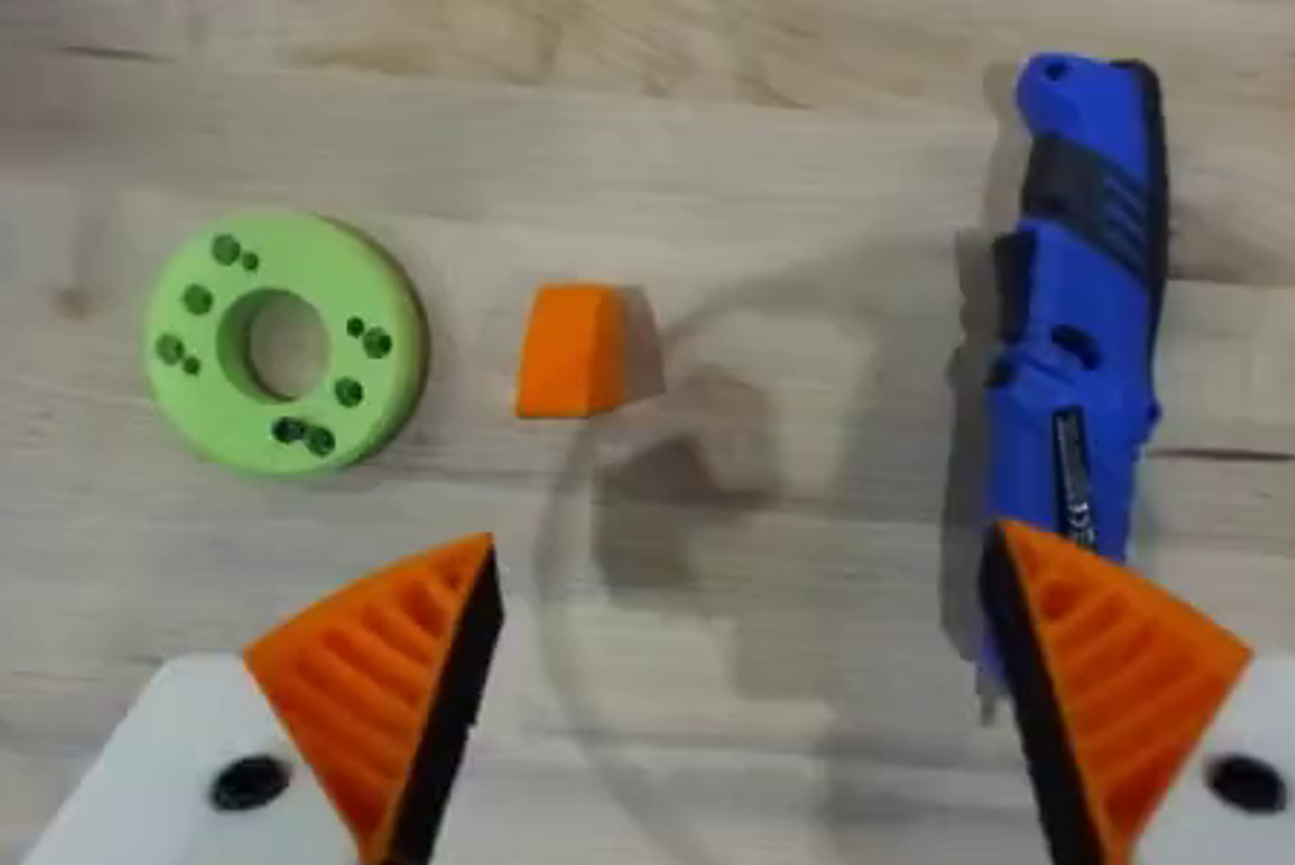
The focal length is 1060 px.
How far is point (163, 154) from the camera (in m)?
0.361
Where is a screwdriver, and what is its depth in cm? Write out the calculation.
Position in the image: (1079, 305)
Endpoints: (993, 300), (1160, 311)
Size in the image = sqrt((1160 - 993)^2 + (311 - 300)^2) = 167 px
Physical size: about 5.1 cm
Distance from the camera = focal length * physical size / size in the image = 1060 * 5.1 / 167 = 32.4 cm
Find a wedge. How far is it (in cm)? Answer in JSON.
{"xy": [573, 351], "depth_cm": 29.3}
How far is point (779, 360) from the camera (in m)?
0.366
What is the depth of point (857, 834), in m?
0.387
